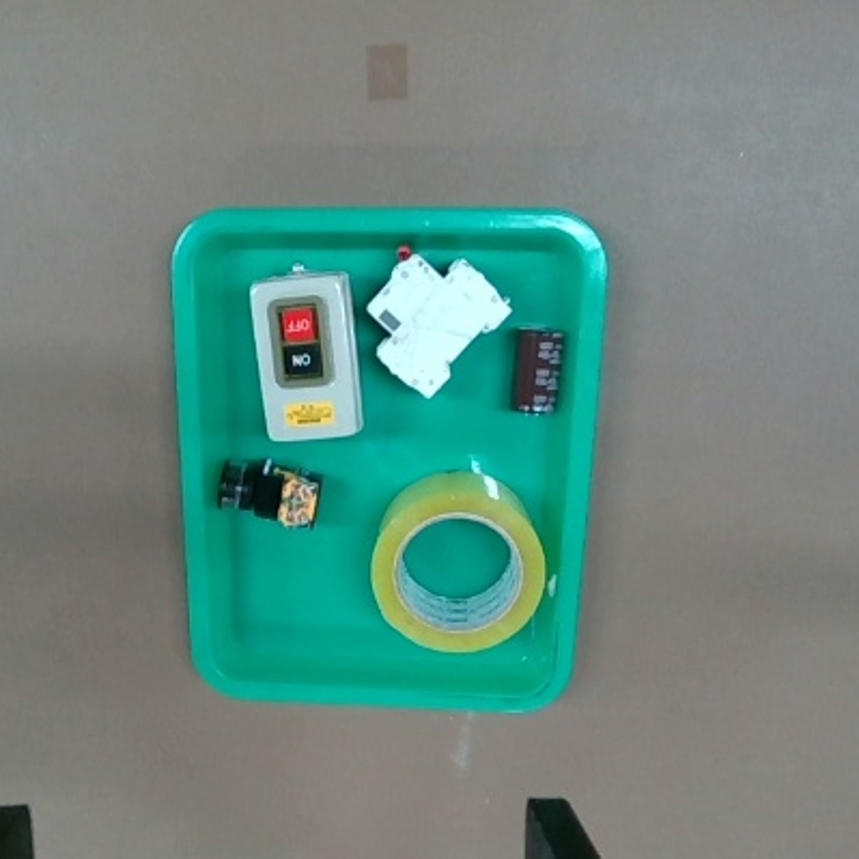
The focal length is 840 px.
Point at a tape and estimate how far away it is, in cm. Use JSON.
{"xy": [446, 623], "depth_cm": 55.1}
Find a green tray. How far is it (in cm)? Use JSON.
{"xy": [289, 627], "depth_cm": 60.8}
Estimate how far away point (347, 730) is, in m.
0.630
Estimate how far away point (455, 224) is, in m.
0.497
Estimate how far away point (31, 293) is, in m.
0.553
